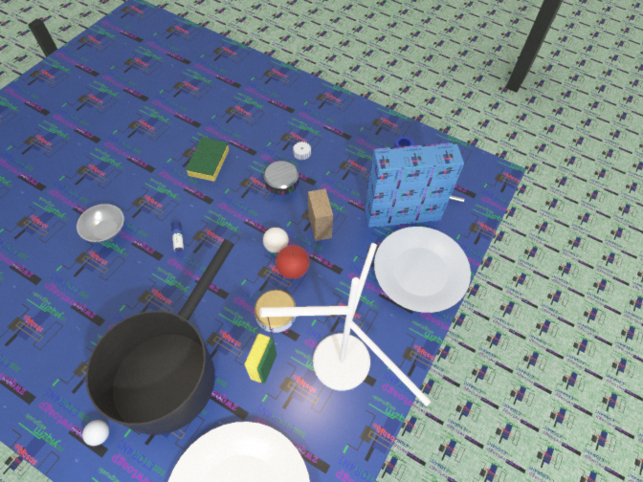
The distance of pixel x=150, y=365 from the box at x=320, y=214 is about forty-five centimetres.
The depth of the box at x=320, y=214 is one hundred three centimetres.
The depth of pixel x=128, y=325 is ninety centimetres.
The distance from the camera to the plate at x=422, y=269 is one hundred seven centimetres.
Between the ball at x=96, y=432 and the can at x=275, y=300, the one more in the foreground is the ball.
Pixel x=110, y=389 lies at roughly ninety-two centimetres from the camera.
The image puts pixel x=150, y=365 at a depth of ninety-five centimetres.
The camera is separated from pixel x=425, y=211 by one hundred ten centimetres.
